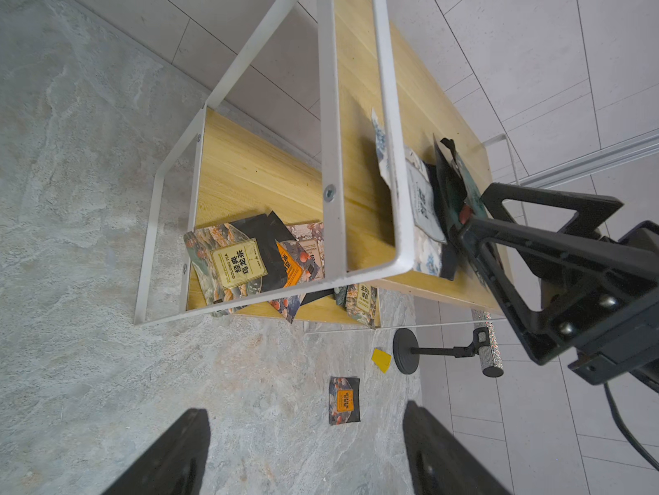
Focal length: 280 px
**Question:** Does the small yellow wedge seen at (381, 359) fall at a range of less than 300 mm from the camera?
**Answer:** No.

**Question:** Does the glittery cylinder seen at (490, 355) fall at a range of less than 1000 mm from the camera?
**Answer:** Yes.

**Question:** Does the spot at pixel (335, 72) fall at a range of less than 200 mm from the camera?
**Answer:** Yes.

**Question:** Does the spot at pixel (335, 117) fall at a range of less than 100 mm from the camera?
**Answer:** No.

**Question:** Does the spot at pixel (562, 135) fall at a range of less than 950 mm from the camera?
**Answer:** Yes.

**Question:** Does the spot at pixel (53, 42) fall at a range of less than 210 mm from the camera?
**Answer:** No.

